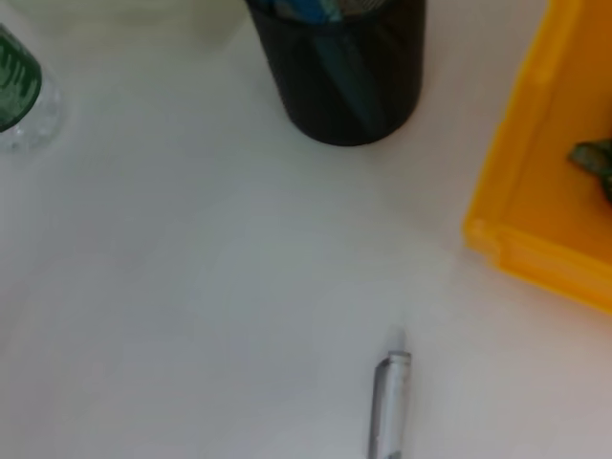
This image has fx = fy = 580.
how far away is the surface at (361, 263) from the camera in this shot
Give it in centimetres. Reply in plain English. The estimated depth of the surface at (361, 263) from the camera is 28.6 centimetres.
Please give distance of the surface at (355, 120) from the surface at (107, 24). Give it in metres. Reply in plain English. The 3D distance between the surface at (355, 120) and the surface at (107, 24) comes to 0.178 metres.
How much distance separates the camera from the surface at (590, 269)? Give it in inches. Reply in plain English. The depth of the surface at (590, 269) is 8.5 inches.
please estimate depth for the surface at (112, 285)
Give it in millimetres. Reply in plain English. The surface at (112, 285) appears at a camera distance of 299 millimetres.
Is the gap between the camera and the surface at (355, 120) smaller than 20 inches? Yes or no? Yes.
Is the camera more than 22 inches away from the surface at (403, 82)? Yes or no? No.
